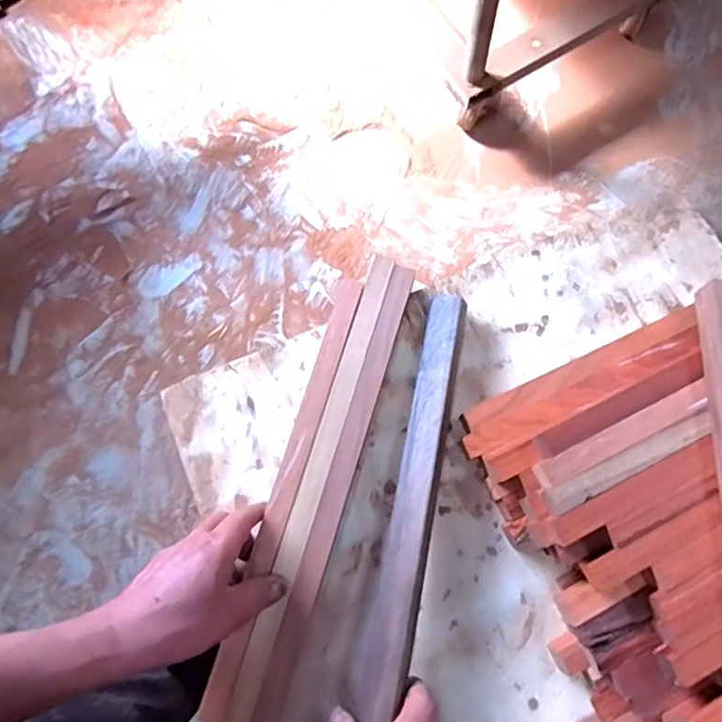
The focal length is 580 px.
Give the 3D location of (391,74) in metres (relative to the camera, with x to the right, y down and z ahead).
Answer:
(0.081, -0.739, 1.481)

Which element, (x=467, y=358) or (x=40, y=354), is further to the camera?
(x=40, y=354)

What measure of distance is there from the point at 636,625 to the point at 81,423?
1.187 metres

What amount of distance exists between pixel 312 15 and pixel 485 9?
2.220 feet

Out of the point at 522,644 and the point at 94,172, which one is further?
the point at 94,172

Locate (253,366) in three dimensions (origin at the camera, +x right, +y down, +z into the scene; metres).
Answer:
(-0.100, 0.005, 0.556)

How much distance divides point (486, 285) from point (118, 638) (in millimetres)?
420

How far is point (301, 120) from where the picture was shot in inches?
57.87

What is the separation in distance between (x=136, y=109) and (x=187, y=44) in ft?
0.769

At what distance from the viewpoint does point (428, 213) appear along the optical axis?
55.17 inches

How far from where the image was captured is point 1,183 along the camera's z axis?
146.5 cm

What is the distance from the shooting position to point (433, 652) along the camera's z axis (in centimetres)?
48.4

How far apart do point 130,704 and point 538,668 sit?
442mm

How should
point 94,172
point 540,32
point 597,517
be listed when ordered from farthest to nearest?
1. point 94,172
2. point 540,32
3. point 597,517

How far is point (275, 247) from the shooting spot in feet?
4.570

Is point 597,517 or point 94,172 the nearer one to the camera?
point 597,517

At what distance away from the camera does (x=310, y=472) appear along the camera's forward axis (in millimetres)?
501

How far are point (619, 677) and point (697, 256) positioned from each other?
40.3 cm

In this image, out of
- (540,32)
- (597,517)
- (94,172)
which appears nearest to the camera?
(597,517)

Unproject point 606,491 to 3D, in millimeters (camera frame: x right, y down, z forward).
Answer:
(187, 99, 428)

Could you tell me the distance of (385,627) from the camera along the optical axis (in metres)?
0.453

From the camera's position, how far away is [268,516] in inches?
19.34

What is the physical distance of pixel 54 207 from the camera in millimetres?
1436
